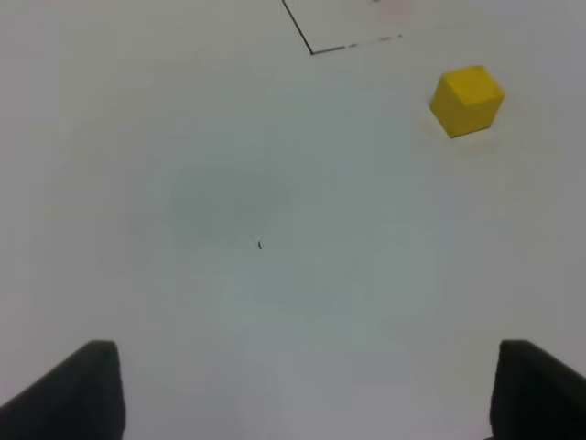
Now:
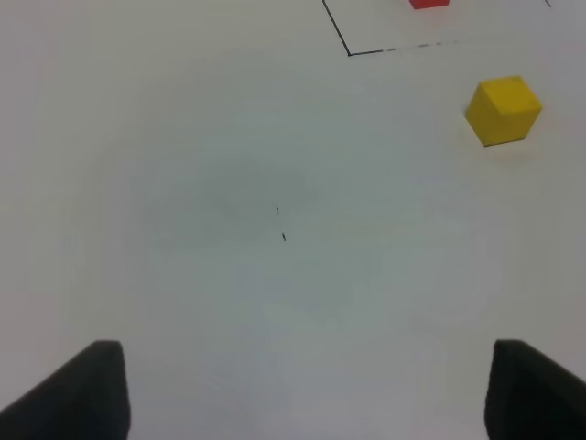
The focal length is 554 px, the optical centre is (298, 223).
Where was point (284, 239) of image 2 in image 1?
[260, 247]
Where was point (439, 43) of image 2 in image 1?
[400, 36]
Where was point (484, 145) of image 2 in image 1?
[451, 136]
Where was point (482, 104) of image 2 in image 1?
[445, 96]
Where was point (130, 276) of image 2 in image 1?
[107, 297]
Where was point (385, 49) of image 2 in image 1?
[346, 46]
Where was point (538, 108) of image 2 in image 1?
[501, 96]
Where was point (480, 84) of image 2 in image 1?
[442, 76]
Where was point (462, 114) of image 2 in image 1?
[427, 106]
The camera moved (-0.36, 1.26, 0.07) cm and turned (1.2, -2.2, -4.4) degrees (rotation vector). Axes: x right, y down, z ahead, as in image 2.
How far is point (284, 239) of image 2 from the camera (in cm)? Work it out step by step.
In image 1: (260, 247)
Lens distortion: small
Corrected for the turn = (260, 247) rotated by (-1.2, 2.2, 4.4) degrees = (279, 256)
Parallax in y = 256 - 239 = 17 px
Pixels from centre = 256 - 223 = 33 px
Depth = (focal length * move down - pixels from centre * move ahead) / parallax = (554 * 1.26 - 33 * 0.07) / 17 = (698.04 - 2.31) / 17 = 695.73 / 17 = 40.9 cm
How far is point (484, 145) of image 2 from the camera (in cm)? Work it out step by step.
In image 1: (451, 136)
Lens distortion: small
Corrected for the turn = (451, 136) rotated by (-1.2, 2.2, 4.4) degrees = (480, 160)
Parallax in y = 160 - 145 = 15 px
Pixels from centre = 160 - 223 = -63 px
Depth = (focal length * move down - pixels from centre * move ahead) / parallax = (554 * 1.26 - (-63) * 0.07) / 15 = (698.04 - (-4.41)) / 15 = 702.45 / 15 = 46.8 cm
